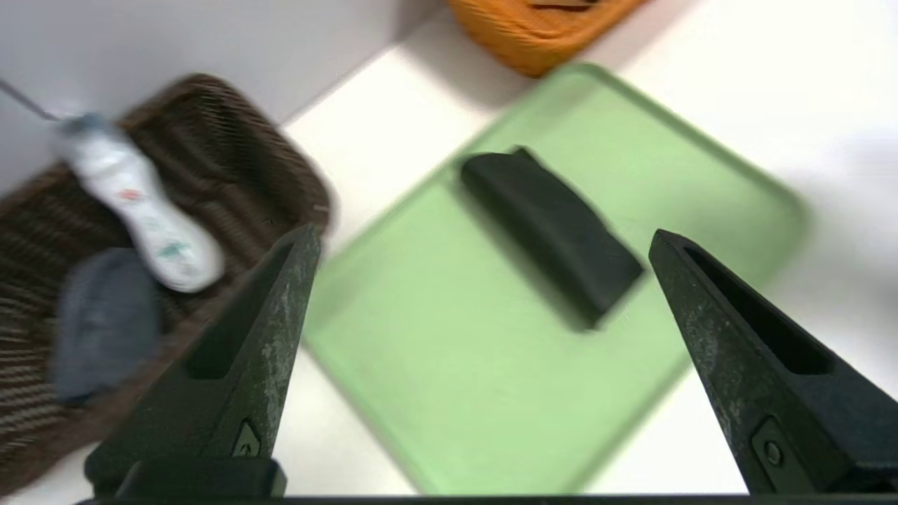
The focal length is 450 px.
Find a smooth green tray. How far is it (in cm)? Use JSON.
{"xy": [500, 395], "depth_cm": 34.9}
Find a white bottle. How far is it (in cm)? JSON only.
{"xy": [179, 250], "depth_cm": 35.3}
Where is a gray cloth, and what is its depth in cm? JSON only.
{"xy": [107, 311], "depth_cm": 34.7}
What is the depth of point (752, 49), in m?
0.46
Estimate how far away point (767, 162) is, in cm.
40.4
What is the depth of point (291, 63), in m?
0.43
